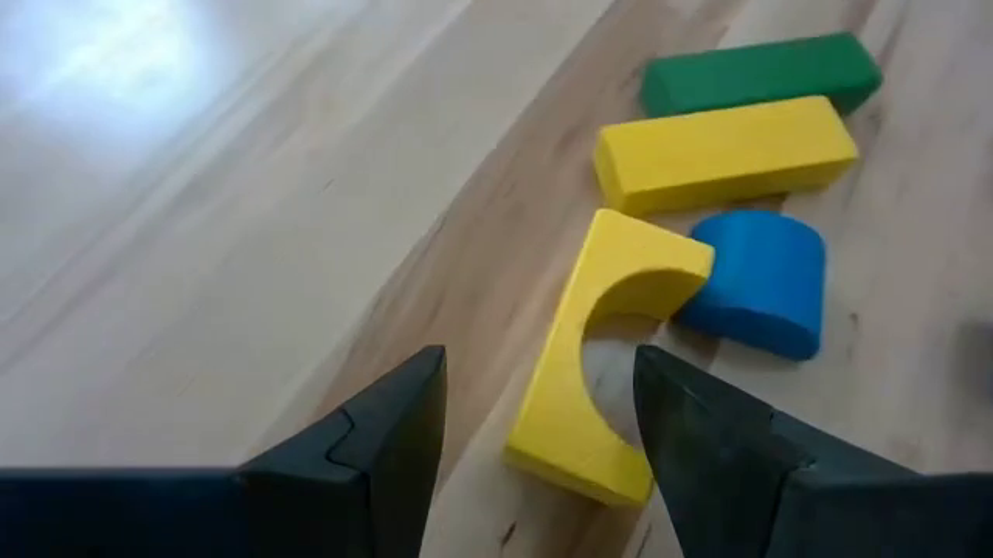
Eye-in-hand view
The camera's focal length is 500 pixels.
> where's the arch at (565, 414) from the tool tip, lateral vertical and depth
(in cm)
0.3 cm right; 0.5 cm down; 0.9 cm back
